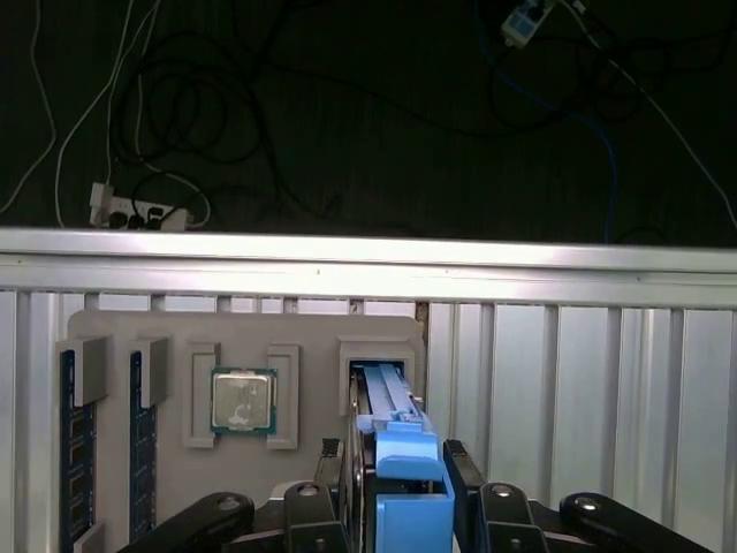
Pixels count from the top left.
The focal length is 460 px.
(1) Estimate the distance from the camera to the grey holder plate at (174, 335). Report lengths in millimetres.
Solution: 262
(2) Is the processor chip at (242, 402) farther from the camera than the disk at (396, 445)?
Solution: Yes
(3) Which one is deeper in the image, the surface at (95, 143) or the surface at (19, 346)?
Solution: surface at (95, 143)
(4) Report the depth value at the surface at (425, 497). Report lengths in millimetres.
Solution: 117
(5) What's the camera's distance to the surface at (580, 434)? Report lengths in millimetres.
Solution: 280
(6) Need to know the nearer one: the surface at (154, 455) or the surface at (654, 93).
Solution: surface at (154, 455)
